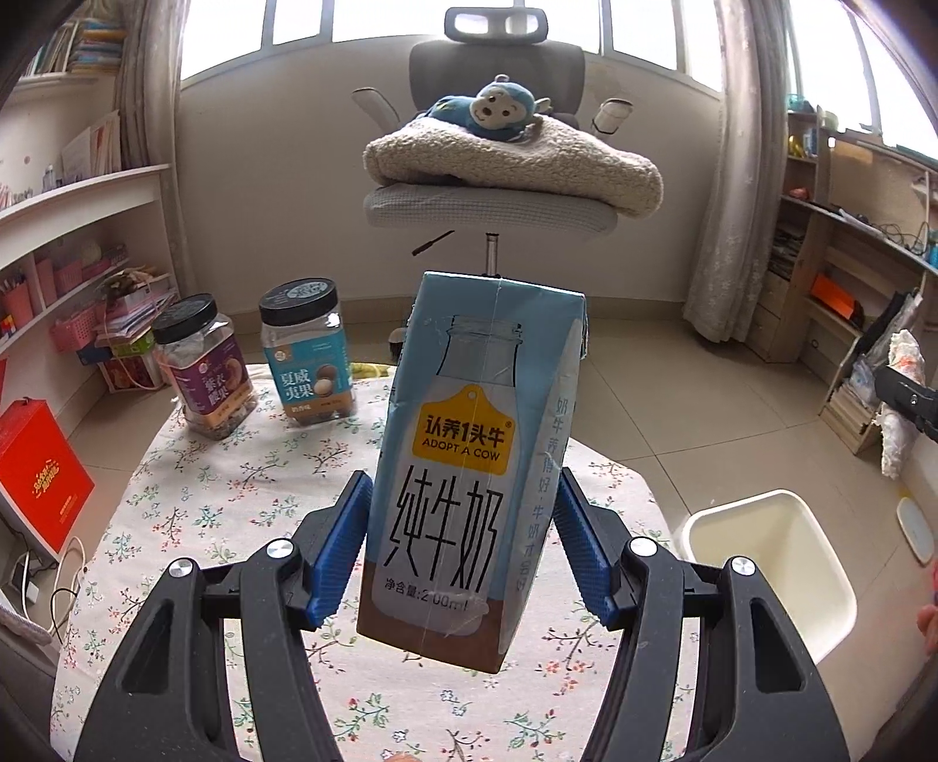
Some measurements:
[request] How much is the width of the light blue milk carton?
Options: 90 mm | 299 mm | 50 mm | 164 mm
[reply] 50 mm
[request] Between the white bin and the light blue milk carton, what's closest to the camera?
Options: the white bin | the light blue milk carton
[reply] the light blue milk carton
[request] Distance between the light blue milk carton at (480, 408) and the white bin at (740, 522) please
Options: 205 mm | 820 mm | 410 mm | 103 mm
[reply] 410 mm
